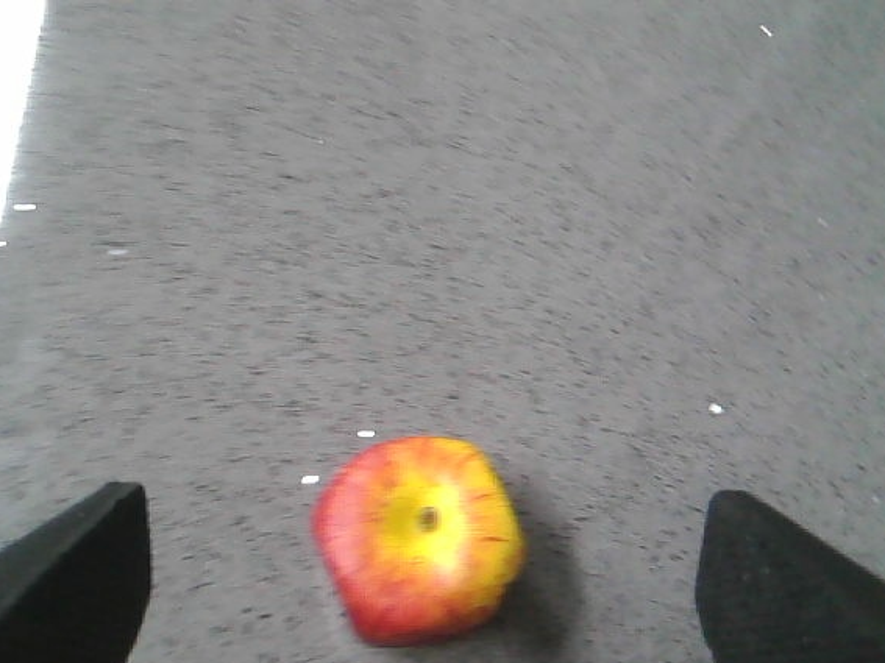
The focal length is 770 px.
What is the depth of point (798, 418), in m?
0.35
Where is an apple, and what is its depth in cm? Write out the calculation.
Pixel: (419, 534)
Endpoints: (380, 444), (458, 633)
Apparent span = √((458 - 380)² + (633 - 444)²) = 204 px
Physical span ≈ 6.3 cm
Depth = focal length · physical span / apparent span = 770 · 6.3 / 204 = 23.8 cm
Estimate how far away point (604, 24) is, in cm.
46.1
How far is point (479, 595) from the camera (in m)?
0.23
